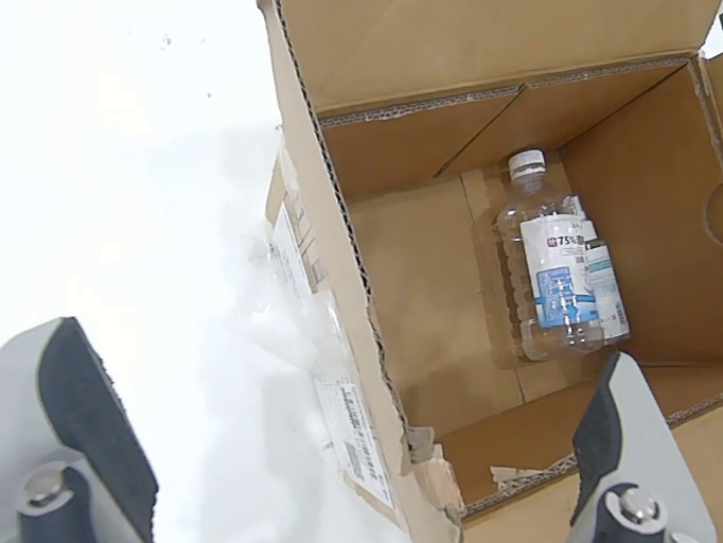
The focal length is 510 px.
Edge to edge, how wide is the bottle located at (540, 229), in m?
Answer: 0.063 m
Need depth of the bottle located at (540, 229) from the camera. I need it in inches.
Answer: 16.5 in
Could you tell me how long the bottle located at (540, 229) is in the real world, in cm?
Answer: 18.0 cm
